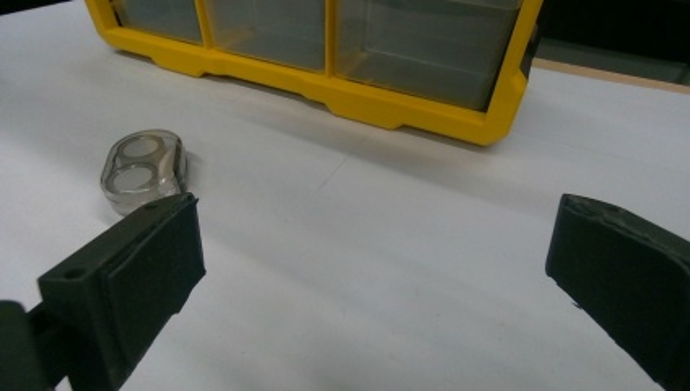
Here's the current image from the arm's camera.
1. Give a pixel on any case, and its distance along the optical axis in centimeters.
[144, 170], 19.4 centimetres
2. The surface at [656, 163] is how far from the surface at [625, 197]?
5.7 centimetres
